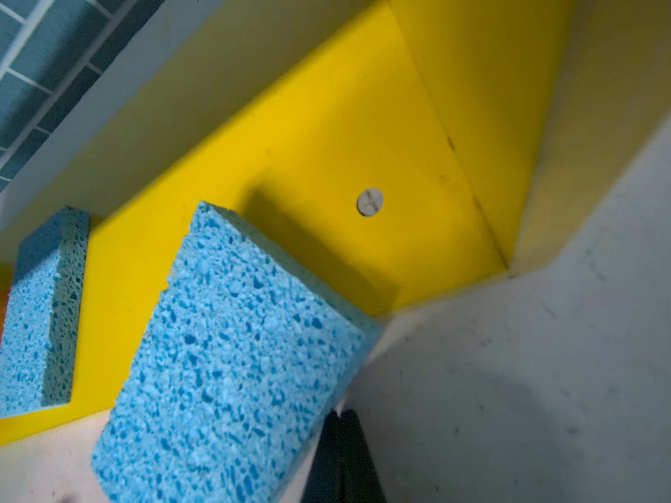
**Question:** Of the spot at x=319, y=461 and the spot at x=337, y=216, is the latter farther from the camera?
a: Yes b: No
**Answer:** a

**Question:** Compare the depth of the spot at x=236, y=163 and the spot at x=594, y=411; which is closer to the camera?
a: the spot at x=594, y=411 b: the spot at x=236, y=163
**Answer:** a

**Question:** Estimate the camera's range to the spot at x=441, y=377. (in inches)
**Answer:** 3 inches

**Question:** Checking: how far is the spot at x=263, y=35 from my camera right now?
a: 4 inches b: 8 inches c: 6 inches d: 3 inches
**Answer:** c

